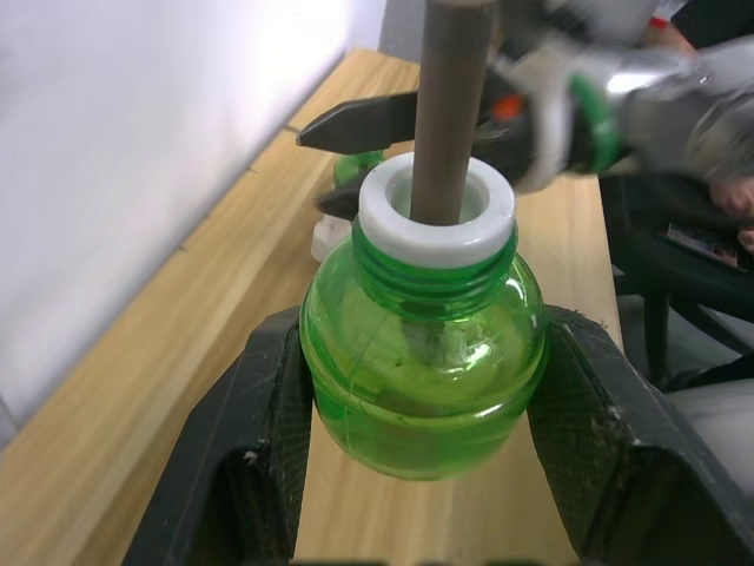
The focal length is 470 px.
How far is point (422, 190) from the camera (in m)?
0.063
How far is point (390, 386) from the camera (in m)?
0.069
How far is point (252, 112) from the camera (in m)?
0.354
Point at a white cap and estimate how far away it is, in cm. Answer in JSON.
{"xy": [469, 242], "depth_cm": 5.9}
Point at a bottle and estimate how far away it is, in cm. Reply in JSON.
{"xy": [425, 344], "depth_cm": 6.7}
